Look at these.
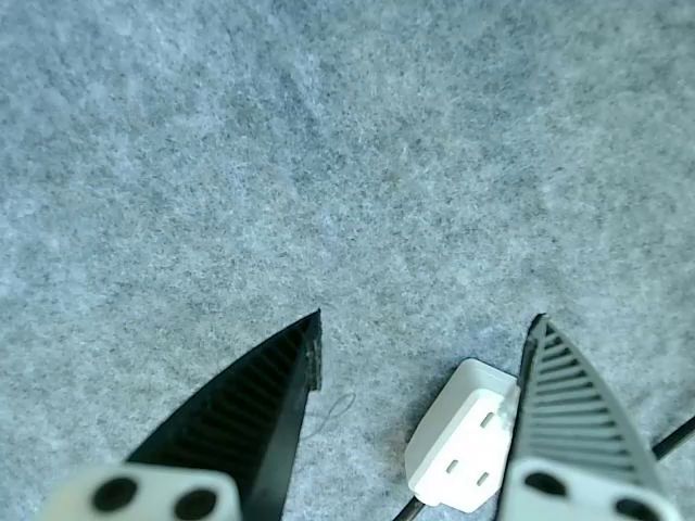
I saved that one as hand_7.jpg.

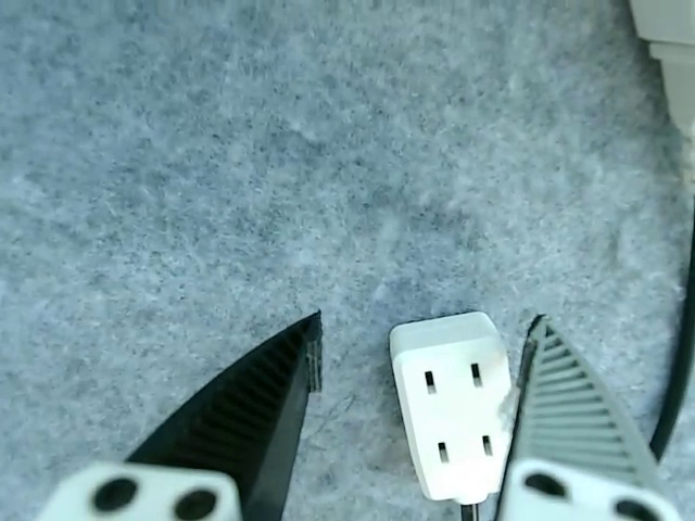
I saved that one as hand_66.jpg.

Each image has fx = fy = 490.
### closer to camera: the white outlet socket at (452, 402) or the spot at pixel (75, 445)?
the white outlet socket at (452, 402)

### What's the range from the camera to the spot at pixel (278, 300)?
13.7 centimetres

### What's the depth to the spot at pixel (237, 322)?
13.9 centimetres

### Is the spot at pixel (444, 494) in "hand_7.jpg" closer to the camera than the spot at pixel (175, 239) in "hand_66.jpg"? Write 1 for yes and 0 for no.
0

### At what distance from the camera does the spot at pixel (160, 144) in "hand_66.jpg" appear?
12.3 centimetres

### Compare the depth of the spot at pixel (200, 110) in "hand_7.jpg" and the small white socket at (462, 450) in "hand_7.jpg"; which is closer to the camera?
the spot at pixel (200, 110) in "hand_7.jpg"

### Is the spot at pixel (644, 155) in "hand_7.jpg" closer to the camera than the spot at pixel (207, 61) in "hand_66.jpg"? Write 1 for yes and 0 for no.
0

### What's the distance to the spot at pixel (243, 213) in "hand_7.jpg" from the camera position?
14.4 centimetres

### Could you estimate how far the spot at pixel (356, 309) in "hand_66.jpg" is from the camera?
13.9 centimetres

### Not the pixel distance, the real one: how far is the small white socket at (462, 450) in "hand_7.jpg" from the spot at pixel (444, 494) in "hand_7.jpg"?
2.0 centimetres

